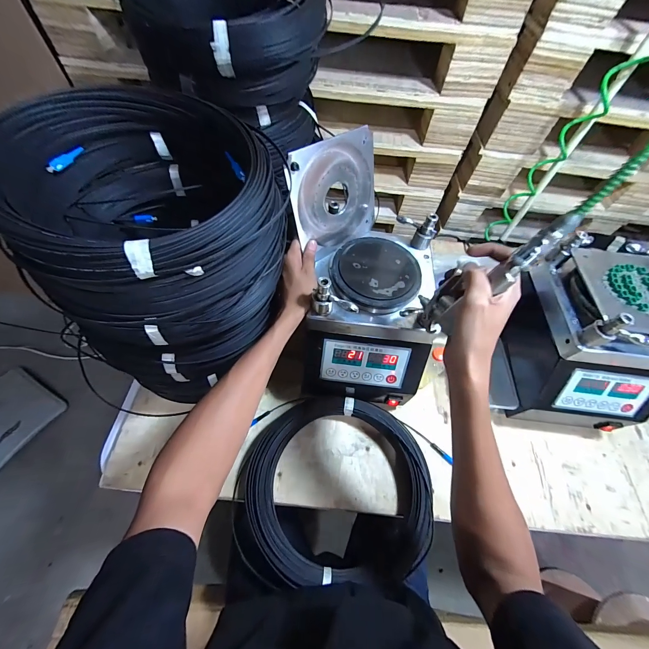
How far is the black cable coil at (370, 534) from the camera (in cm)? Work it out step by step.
Endpoints: (235, 492), (432, 492)
Actual size ≈ 36.0 cm
Size in the image = 432 - 235 = 197 px
Focal length ≈ 280 px
Distance from the camera = focal length × actual size / size in the image = 280 × 36.0 / 197 = 51.2 cm
